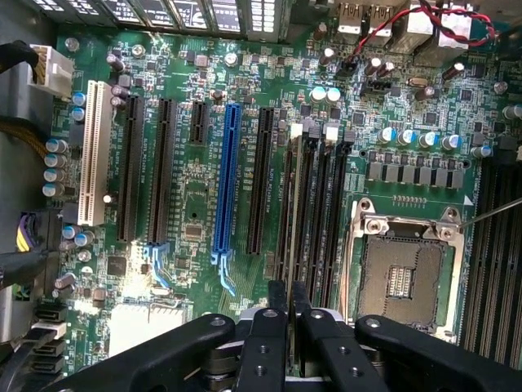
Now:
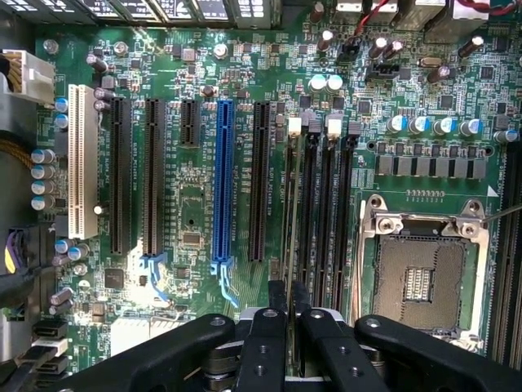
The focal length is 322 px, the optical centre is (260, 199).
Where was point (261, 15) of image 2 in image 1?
[271, 30]
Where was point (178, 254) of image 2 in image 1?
[180, 245]
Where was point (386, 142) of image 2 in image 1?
[376, 151]
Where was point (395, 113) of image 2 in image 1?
[385, 126]
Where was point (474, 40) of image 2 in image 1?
[456, 66]
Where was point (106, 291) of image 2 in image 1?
[108, 278]
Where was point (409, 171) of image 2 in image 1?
[395, 178]
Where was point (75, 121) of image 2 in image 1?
[92, 114]
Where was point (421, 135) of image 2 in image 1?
[407, 146]
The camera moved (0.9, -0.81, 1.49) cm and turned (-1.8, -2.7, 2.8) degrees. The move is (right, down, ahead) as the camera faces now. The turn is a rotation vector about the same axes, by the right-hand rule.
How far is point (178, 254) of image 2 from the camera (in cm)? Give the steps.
In image 1: (180, 245)
Lens distortion: small
Corrected for the turn = (180, 245) rotated by (1.8, 2.7, -2.8) degrees = (198, 238)
Disparity in x = 198 - 178 = 20 px
Pixels from centre = 198 - 260 = -62 px
Depth = (focal length × move right - pixels from centre × move ahead) / disparity = (322 × 0.9 - (-62) × 1.49) / 20 = (289.8 - (-92.38)) / 20 = 382.18 / 20 = 19.1 cm
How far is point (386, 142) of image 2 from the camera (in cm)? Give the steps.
In image 1: (376, 151)
Lens distortion: small
Corrected for the turn = (376, 151) rotated by (1.8, 2.7, -2.8) degrees = (391, 133)
Disparity in y = 133 - 142 = -9 px, too small to triangulate
Depth ≈ 18.1 cm
